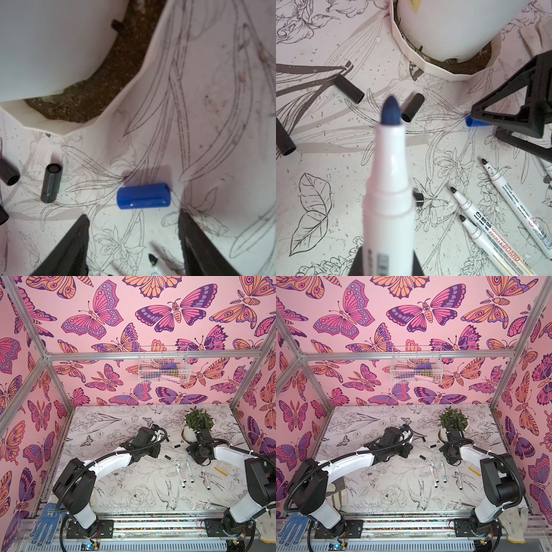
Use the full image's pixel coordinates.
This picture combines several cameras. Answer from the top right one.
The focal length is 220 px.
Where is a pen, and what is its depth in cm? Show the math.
Position in the image: (389, 201)
Edges: (363, 214), (414, 215)
Apparent span = √((414 − 363)² + (215 − 214)²) = 51 px
Physical span ≈ 1.3 cm
Depth = focal length × physical span / apparent span = 220 × 1.3 / 51 = 5.6 cm
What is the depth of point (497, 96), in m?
0.223
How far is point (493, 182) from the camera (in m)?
0.256
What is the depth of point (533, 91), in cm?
18.0
